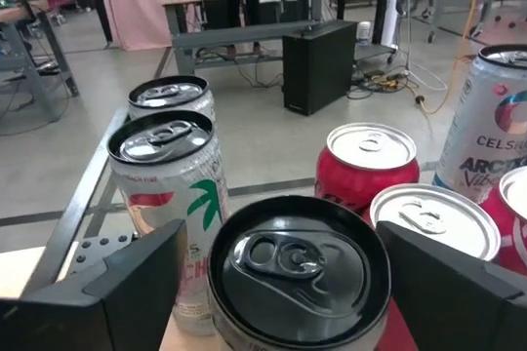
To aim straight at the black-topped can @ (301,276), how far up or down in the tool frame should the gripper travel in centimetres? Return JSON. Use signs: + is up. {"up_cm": -0.3}
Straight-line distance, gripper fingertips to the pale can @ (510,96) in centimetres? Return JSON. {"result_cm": 20.4}
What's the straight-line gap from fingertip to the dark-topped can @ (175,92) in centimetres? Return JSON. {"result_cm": 13.9}
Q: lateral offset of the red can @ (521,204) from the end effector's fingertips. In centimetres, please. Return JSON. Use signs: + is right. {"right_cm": 11.6}
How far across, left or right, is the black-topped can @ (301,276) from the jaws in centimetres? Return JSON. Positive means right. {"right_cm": 0.4}
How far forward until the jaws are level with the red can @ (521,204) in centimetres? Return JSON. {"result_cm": 3.7}
